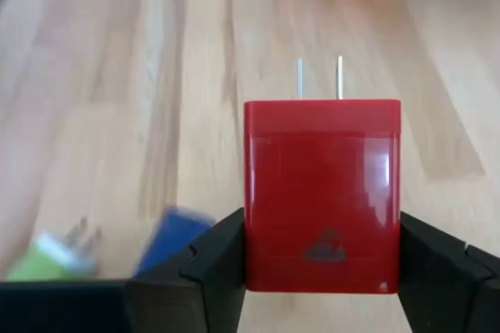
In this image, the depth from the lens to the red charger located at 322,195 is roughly 8.2 cm.
